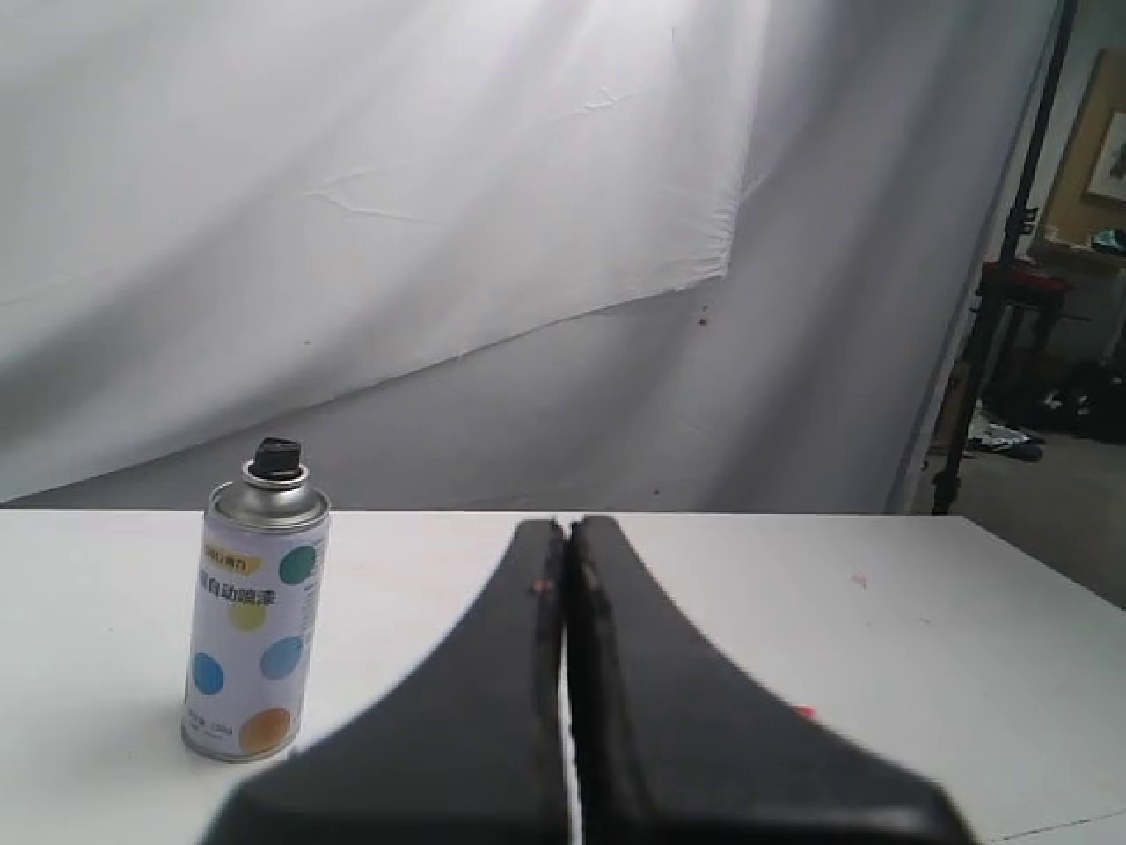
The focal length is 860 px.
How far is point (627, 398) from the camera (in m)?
1.14
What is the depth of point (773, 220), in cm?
112.5
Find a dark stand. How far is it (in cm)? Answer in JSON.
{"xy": [996, 291], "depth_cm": 130.4}
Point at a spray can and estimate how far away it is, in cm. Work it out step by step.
Position in the image: (259, 608)
Endpoints: (237, 760), (277, 439)
Size in pixels = √((277 − 237)² + (760 − 439)²) = 323 px
Actual size ≈ 16.4 cm
Depth = focal length × actual size / size in pixels = 860 × 16.4 / 323 = 43.7 cm
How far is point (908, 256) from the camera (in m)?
1.24
